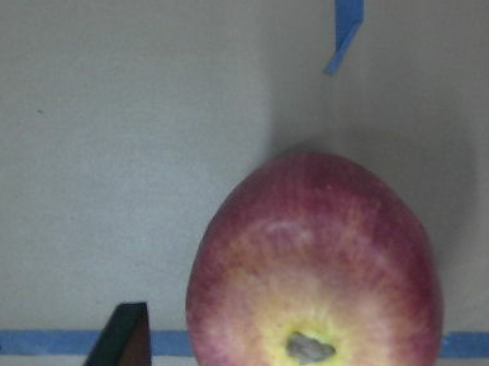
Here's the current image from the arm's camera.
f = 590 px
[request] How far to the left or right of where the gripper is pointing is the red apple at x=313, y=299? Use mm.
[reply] 3 mm to the left
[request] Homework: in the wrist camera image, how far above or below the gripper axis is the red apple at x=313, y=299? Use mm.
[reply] 6 mm up
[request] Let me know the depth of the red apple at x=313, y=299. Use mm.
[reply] approximately 154 mm
